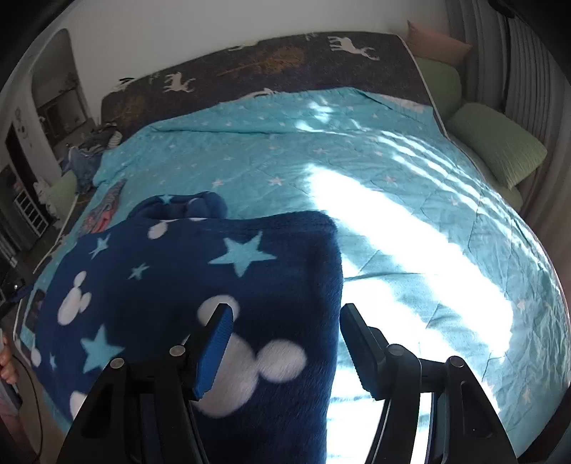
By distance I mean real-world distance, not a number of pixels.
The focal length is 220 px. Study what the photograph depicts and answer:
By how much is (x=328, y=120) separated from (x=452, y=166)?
0.419 m

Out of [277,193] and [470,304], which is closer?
[470,304]

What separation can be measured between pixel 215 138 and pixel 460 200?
740 millimetres

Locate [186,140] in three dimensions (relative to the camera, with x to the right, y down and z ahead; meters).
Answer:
(-0.379, -0.414, 0.696)

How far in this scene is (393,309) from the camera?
198 millimetres

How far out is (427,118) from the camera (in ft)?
1.990

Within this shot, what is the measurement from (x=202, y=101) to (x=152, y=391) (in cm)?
106.4

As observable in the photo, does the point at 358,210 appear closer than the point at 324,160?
Yes

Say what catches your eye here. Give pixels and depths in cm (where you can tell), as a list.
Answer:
- navy fleece garment (178, 278)
- teal star quilt (393, 178): 35.5 cm
- pink band (101, 224)

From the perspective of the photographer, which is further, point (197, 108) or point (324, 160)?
point (197, 108)

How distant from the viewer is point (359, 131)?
0.618 m

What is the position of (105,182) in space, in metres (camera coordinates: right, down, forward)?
(-0.827, -0.310, 0.722)

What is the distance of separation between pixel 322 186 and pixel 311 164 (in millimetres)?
80

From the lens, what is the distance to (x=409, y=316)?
0.191 meters

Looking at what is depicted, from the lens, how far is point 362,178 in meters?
0.353

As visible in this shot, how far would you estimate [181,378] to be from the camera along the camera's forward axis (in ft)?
0.201

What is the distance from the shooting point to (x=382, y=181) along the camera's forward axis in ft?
1.140

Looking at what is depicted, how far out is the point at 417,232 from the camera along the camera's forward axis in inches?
10.42
